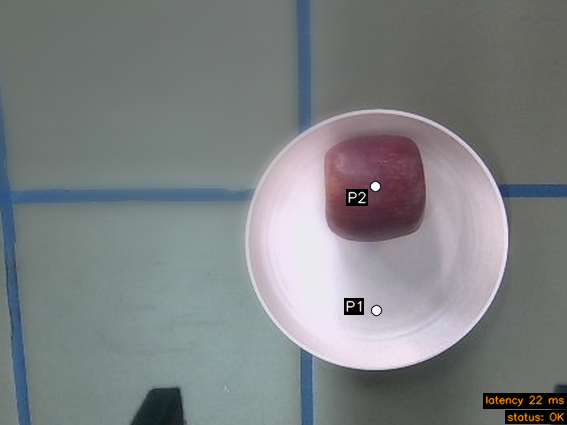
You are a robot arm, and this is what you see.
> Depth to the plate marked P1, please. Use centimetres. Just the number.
49
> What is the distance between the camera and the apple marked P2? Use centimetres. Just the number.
40
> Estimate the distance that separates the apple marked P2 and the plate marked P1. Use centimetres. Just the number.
13
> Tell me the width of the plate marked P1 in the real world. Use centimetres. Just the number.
20
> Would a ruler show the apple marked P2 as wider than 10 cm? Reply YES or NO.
NO
